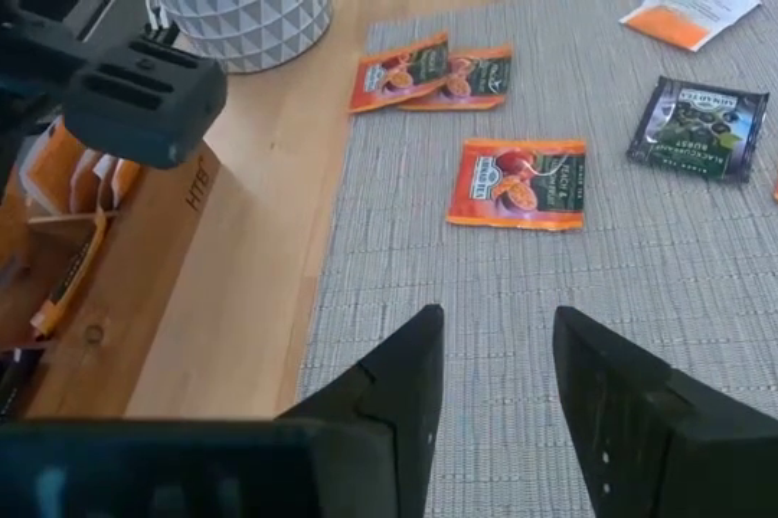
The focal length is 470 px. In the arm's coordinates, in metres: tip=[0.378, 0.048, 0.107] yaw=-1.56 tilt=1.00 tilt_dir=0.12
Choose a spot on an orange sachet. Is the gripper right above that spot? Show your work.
Orange sachet: pixel (404, 72)
Going straight down, the gripper lands at: (525, 458)
Error right in the image ≈ -0.067 m
Error up in the image ≈ 0.272 m
Image right, in the arm's axes = (cos(yaw), sin(yaw)) = (cos(-1.56), sin(-1.56)) = (0.011, -1.000)
Image up, in the arm's axes = (-sin(yaw), cos(yaw)) = (1.000, 0.011)
Move = error right · image right + error up · image up = -0.067 · (0.011, -1.000) + 0.272 · (1.000, 0.011) = (0.271, 0.070) m
New position = tip + move = (0.378, 0.048) + (0.271, 0.070) = (0.649, 0.118) m
Length of the move = √(0.271² + 0.070²) = 0.280 m
Lined up (within 0.02 m)? 0.280 ≥ 0.02, so no
